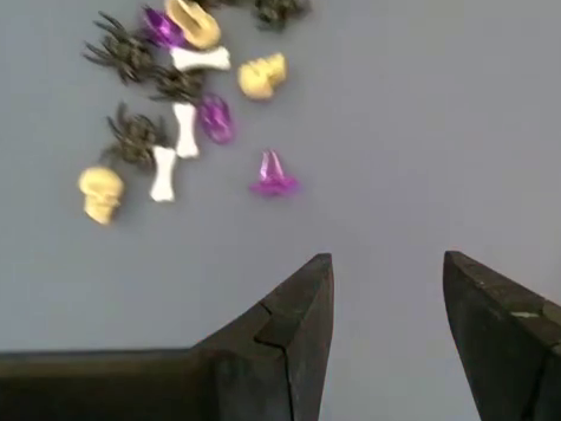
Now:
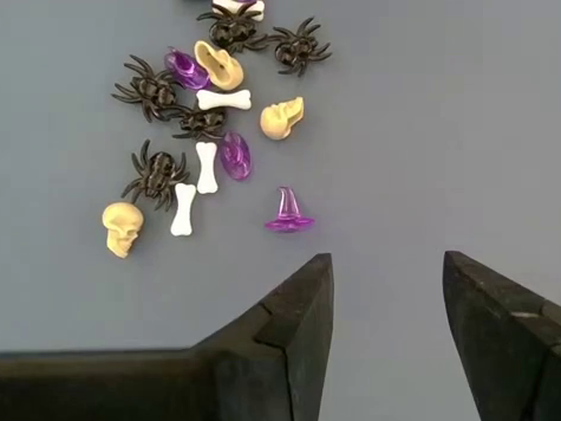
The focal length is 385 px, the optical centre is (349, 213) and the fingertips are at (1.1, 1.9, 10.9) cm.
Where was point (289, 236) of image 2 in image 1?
[273, 200]
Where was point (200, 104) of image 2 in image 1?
[175, 64]
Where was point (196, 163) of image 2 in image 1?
[175, 126]
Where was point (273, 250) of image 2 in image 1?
[257, 215]
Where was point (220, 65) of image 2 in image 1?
[194, 22]
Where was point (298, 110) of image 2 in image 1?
[278, 67]
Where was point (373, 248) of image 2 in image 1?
[361, 212]
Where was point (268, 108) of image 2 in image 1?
[246, 65]
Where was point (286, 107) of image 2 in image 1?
[265, 64]
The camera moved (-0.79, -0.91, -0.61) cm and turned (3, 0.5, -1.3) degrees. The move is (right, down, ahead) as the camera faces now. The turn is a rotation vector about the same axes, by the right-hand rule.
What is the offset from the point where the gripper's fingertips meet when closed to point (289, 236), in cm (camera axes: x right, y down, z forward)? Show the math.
Match in image 1: (273, 200)
Lens distortion: small
Without the rotation = (273, 200) rotated by (-3, -0.5, 1.3) degrees = (270, 218)
Shift in x = 270 − 289 = -19 px
Pixels from centre = 270 − 349 = -79 px
Depth = (focal length × move right − pixels from centre × move ahead) ÷ shift = (385 × (-0.79) − (-79) × (-0.61)) ÷ (-19) = (-304.15 − 48.19) ÷ (-19) = -352.34 ÷ (-19) = 18.5 cm
Right of the camera = (x − centre x) × depth ÷ focal length = (289 − 349) × 18.5 ÷ 385 = -2.9 cm
Down from the camera = (y − centre y) × depth ÷ focal length = (236 − 213) × 18.5 ÷ 385 = 1.1 cm
Offset = (right, down, depth) − fingertips = (-2.9, 1.1, 18.5) − (1.1, 1.9, 10.9) = (-4.0, -0.8, 7.6) cm
Between the fingers? no
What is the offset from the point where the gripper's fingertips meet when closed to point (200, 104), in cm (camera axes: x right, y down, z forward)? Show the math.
Match in image 1: (175, 64)
Lens distortion: small
Without the rotation = (175, 64) rotated by (-3, -0.5, 1.3) degrees = (177, 82)
Shift in x = 177 − 200 = -23 px
Pixels from centre = 177 − 349 = -172 px
Depth = (focal length × move right − pixels from centre × move ahead) ÷ shift = (385 × (-0.79) − (-172) × (-0.61)) ÷ (-23) = (-304.15 − 104.92) ÷ (-23) = -409.07 ÷ (-23) = 17.8 cm
Right of the camera = (x − centre x) × depth ÷ focal length = (200 − 349) × 17.8 ÷ 385 = -6.9 cm
Down from the camera = (y − centre y) × depth ÷ focal length = (104 − 213) × 17.8 ÷ 385 = -5.0 cm
Offset = (right, down, depth) − fingertips = (-6.9, -5.0, 17.8) − (1.1, 1.9, 10.9) = (-8.0, -6.9, 6.9) cm
Between the fingers? no
